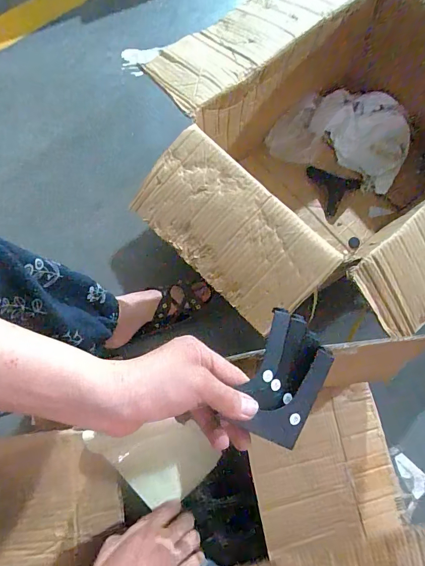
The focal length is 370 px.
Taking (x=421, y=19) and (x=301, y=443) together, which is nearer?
(x=301, y=443)

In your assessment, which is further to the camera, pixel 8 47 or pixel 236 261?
pixel 8 47

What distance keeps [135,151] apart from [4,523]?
766 mm

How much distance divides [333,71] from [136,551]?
35.28 inches

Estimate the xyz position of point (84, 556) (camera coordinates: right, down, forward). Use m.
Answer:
(-0.164, 0.352, 0.471)

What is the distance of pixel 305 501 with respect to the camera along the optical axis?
0.499 metres

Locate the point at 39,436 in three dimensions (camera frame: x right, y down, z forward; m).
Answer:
(-0.233, 0.207, 0.492)

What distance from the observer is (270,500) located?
484 mm

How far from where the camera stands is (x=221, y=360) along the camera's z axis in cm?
31.8

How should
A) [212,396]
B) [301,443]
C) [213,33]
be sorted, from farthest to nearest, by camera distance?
[213,33], [301,443], [212,396]

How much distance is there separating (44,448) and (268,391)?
341mm

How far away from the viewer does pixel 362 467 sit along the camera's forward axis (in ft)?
1.746

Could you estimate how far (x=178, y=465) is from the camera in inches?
20.90

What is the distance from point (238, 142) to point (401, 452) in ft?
2.322

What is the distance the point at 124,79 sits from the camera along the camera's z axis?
0.923 m

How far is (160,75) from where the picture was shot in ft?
2.090

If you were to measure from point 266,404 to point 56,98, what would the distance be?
95.3cm

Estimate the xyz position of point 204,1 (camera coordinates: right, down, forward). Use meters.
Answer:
(-0.020, -0.734, 0.953)

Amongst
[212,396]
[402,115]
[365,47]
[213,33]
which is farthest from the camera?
[402,115]

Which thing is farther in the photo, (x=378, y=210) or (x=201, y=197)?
(x=378, y=210)

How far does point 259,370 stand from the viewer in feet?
1.105

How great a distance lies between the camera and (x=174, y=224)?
0.579 m
